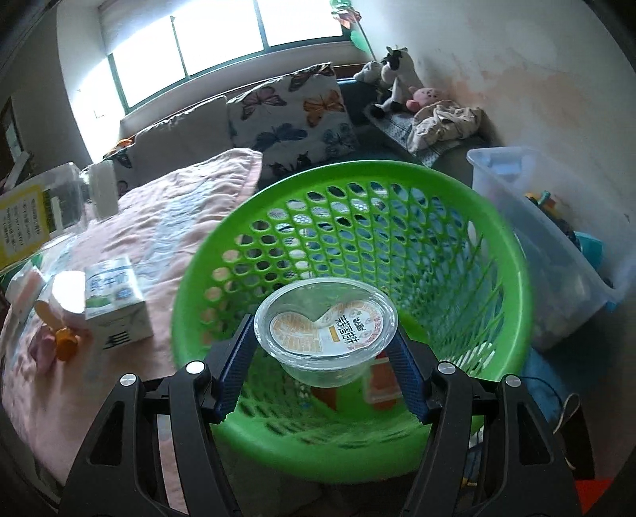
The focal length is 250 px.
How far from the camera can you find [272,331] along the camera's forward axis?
105mm

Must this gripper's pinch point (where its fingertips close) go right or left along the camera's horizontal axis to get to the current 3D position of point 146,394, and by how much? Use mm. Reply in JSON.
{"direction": "left", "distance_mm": 61}

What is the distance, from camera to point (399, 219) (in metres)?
0.26

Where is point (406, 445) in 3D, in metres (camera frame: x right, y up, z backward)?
(0.041, -0.089, -0.085)

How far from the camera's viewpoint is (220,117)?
95.0 cm

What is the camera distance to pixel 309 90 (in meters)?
0.94

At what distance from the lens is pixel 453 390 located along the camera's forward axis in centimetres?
6.1

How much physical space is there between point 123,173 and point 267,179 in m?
0.85

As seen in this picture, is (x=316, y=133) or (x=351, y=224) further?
(x=316, y=133)

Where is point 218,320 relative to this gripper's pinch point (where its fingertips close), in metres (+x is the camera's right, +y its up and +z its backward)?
(-0.088, -0.018, -0.063)

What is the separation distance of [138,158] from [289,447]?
144.3 cm

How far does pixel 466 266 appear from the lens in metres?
0.19

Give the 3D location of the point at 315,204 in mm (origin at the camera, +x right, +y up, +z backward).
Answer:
(-5, 57, -263)

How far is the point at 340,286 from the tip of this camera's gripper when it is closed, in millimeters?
23

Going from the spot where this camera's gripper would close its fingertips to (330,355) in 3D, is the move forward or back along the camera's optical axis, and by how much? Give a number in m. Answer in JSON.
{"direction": "back", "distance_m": 0.037}

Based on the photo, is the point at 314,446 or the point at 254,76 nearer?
the point at 314,446

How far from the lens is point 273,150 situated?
1029 millimetres

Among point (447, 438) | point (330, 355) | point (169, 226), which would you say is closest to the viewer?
point (447, 438)

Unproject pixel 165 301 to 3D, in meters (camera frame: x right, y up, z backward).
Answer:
(-0.156, -0.045, -0.209)

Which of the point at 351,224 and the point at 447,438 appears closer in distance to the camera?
the point at 447,438

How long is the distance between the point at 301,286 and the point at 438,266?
0.17 m

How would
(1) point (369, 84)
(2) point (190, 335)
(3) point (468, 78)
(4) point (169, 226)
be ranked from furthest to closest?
(1) point (369, 84) → (3) point (468, 78) → (4) point (169, 226) → (2) point (190, 335)

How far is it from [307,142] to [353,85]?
1.368 feet

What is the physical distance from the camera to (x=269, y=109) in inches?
37.54

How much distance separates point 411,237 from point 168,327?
0.858 feet

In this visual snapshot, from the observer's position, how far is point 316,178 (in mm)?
254

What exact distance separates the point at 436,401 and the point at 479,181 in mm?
519
